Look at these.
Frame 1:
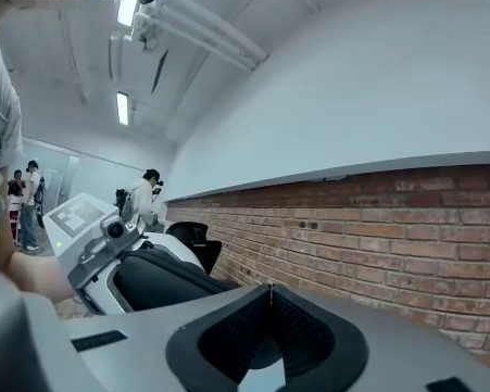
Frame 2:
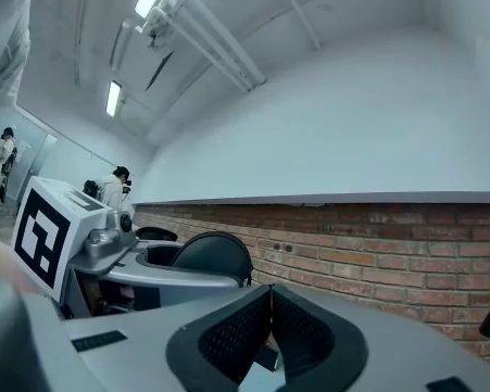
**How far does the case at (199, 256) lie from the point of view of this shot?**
0.13 meters

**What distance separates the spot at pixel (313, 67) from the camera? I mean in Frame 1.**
0.88 meters

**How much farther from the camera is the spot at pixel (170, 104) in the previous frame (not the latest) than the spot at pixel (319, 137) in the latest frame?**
2.18 meters

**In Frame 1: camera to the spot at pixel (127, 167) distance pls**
3.72 meters

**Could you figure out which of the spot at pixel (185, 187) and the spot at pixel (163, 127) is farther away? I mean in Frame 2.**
The spot at pixel (163, 127)

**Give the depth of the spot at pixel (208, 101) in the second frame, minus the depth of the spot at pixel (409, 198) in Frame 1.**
2.11 meters

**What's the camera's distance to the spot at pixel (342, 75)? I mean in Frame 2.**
0.91 meters

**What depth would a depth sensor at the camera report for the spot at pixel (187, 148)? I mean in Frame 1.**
3.07 meters

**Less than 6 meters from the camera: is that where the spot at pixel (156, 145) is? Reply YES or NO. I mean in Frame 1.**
YES

